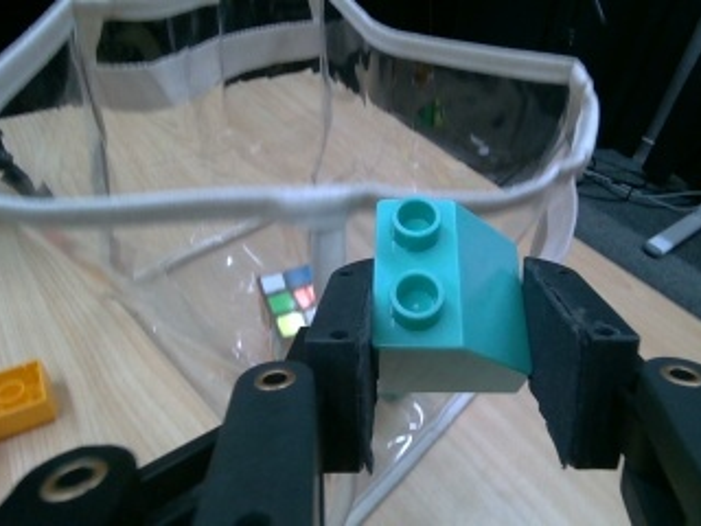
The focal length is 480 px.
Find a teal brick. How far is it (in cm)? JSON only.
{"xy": [445, 301], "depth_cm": 8.6}
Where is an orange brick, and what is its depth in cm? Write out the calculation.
Position in the image: (14, 399)
Edge pixels: (0, 372), (21, 432)
Span in pixels = sqrt((21 - 0)^2 + (432 - 372)^2) = 64 px
True span: about 3.7 cm
Distance from the camera = focal length * true span / span in pixels = 480 * 3.7 / 64 = 27.8 cm
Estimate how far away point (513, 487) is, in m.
0.287
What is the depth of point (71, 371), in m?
0.300
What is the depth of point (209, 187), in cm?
46.2
